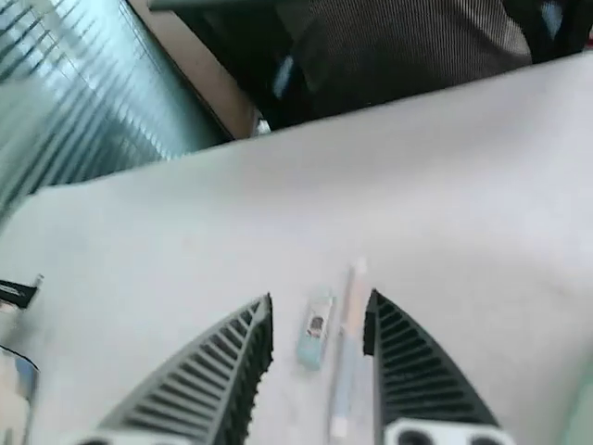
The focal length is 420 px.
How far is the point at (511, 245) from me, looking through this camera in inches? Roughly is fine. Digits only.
13
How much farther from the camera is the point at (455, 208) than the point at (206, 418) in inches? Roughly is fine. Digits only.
11
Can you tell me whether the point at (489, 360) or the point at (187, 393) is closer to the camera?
point at (187, 393)
